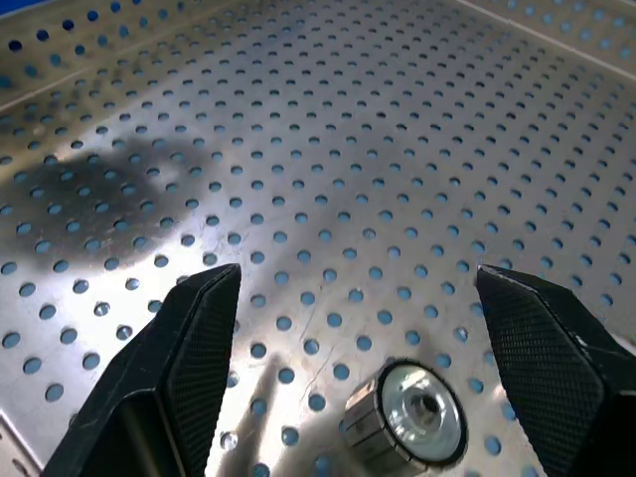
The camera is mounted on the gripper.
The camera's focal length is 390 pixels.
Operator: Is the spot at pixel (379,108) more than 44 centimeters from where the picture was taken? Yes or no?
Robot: no
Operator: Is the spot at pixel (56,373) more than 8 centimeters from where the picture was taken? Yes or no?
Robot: yes
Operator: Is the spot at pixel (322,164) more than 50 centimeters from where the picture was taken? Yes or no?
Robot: no
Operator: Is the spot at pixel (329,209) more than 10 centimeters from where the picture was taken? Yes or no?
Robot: yes
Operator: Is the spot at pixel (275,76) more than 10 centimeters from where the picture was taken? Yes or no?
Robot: yes
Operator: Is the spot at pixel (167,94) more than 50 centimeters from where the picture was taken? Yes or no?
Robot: no
